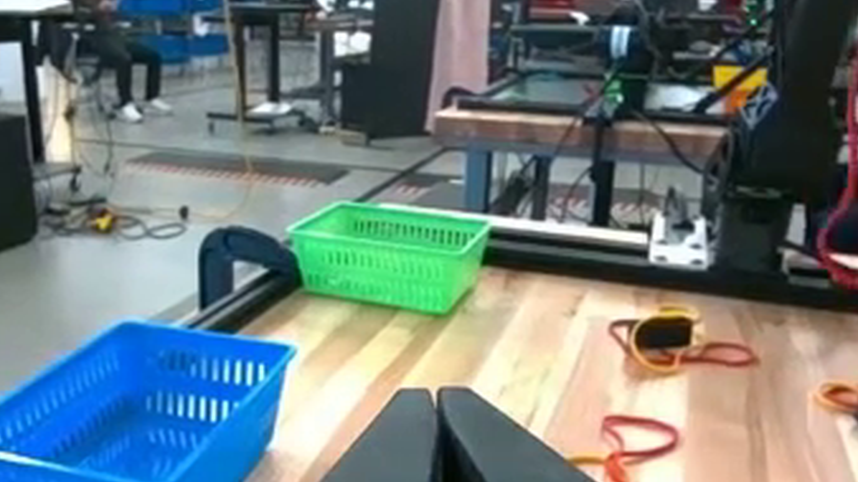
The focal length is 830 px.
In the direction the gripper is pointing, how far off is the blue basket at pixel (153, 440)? 31.0 centimeters from the fingertips.
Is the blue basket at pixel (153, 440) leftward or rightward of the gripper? Left.
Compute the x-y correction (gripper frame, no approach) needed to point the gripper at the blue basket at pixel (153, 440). Go 13.1 centimeters to the left and 18.5 centimeters down.
